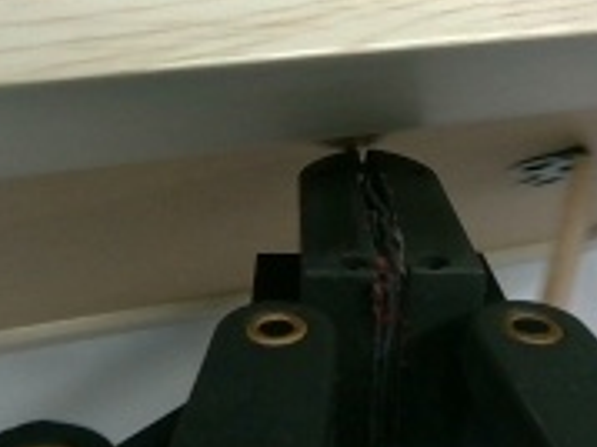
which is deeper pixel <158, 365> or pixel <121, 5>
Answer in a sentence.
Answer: Pixel <158, 365> is the more distant one.
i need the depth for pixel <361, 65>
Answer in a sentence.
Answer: The camera is 7.9 centimetres from pixel <361, 65>.
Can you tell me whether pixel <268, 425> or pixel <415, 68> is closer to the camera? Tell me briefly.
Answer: Pixel <268, 425>, it seems.
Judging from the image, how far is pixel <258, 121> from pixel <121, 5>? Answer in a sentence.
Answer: They're about 2.1 centimetres apart.
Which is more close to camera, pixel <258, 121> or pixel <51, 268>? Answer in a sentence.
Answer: The nearer one is pixel <258, 121>.
